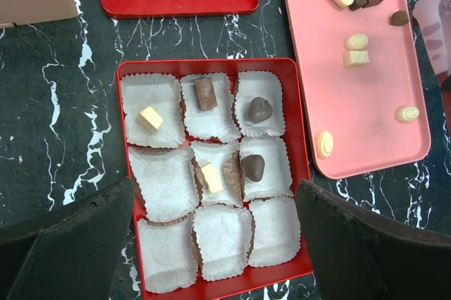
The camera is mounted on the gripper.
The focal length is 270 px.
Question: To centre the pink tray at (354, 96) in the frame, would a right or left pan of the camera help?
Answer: Right

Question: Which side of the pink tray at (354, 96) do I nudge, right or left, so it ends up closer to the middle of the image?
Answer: Right

